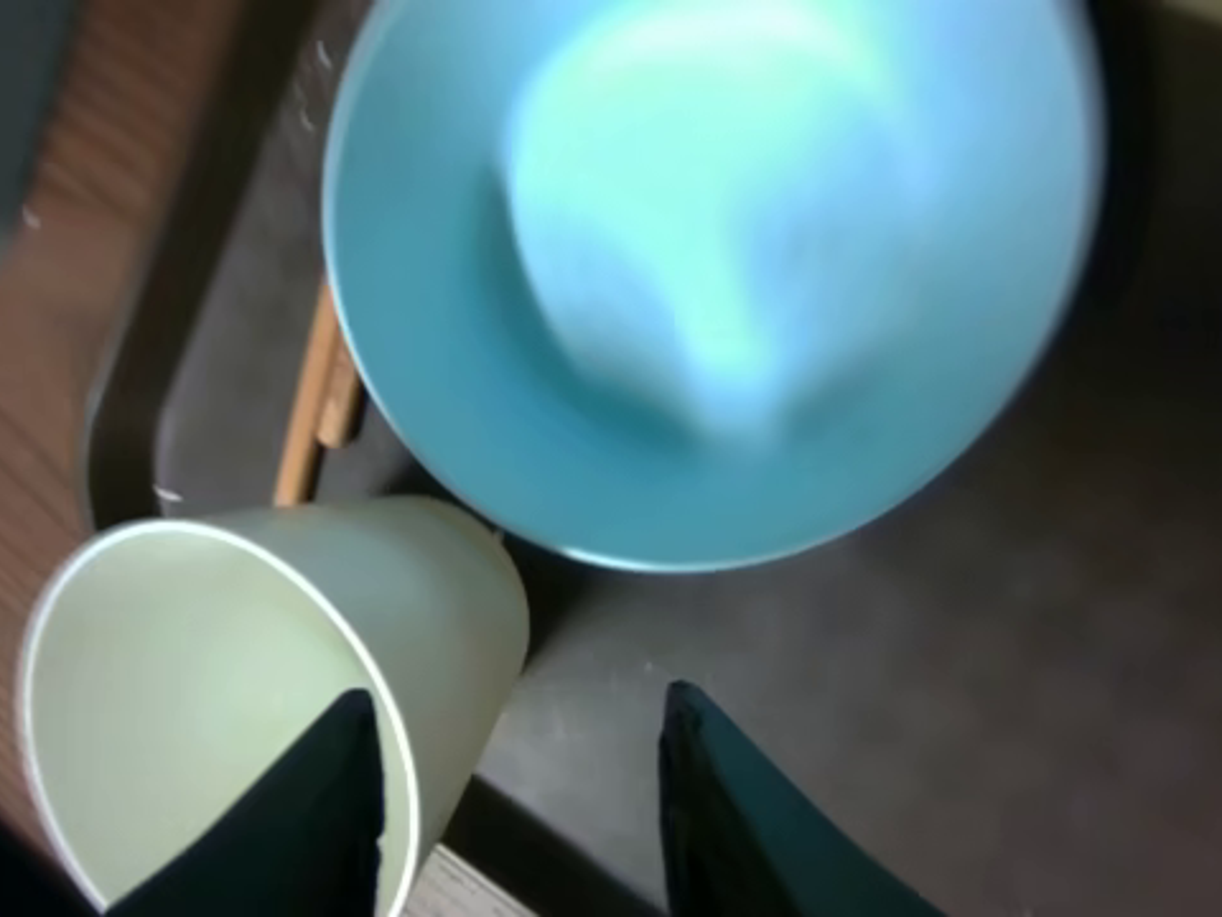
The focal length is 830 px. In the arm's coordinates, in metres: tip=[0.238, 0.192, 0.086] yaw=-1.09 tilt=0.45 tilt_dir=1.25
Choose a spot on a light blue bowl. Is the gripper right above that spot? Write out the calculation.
Light blue bowl: pixel (645, 497)
Where the gripper would land: (642, 569)
Gap right in the image ≈ 0.005 m
Gap up in the image ≈ 0.020 m
Image right, in the arm's axes = (cos(yaw), sin(yaw)) = (cos(-1.09), sin(-1.09)) = (0.462, -0.887)
Image up, in the arm's axes = (-sin(yaw), cos(yaw)) = (0.887, 0.462)
Move = gap right × image right + gap up × image up = 0.005 × (0.462, -0.887) + 0.020 × (0.887, 0.462) = (0.020, 0.005) m
New position = tip + move = (0.238, 0.192) + (0.020, 0.005) = (0.258, 0.197) m
Distance to move = √(0.020² + 0.005²) = 0.021 m
Lined up (within 0.02 m)? 0.021 ≥ 0.02, so no
